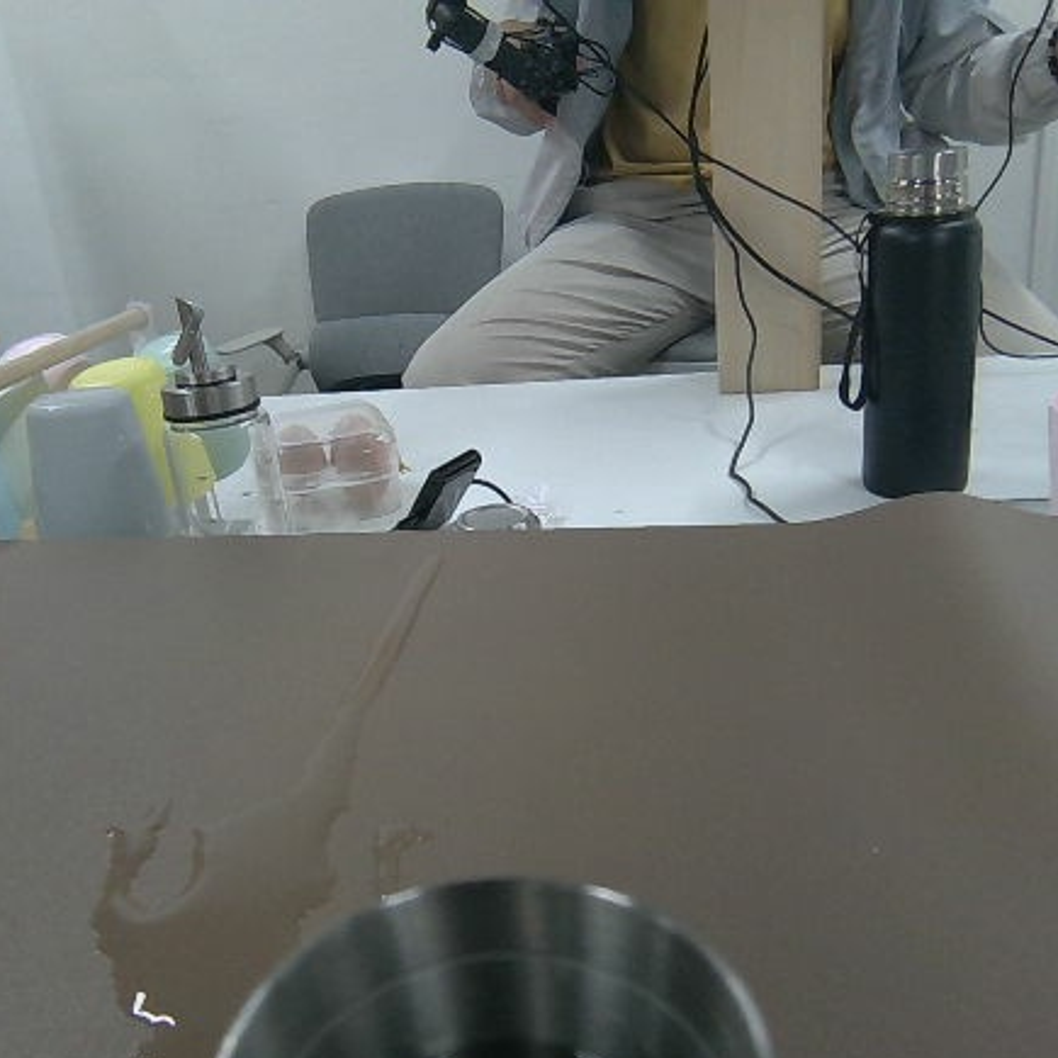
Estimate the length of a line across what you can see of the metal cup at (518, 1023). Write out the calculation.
Physical span ≈ 4.7 cm
Endpoints: (234, 1023), (762, 1023)
Apparent span = 762 − 234 = 528 px
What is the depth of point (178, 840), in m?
0.330
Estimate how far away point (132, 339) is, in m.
0.769
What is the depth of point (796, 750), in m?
0.336
